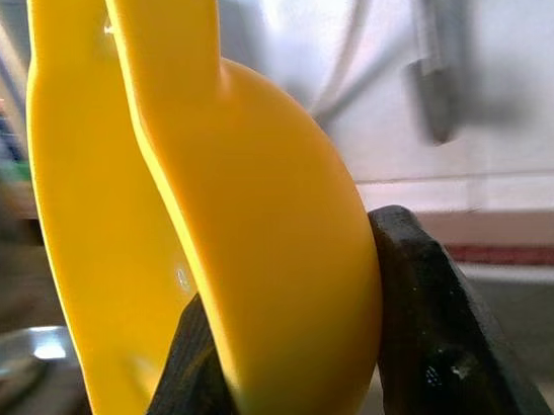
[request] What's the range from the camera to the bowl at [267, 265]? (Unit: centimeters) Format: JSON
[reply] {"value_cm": 5.9}
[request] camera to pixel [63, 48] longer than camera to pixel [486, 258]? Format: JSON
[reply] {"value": false}
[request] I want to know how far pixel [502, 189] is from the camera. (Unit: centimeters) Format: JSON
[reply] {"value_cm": 38.1}
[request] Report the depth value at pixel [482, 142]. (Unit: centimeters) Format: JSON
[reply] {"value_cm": 36.9}
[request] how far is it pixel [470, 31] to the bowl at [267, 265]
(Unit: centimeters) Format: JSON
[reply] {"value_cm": 35.5}
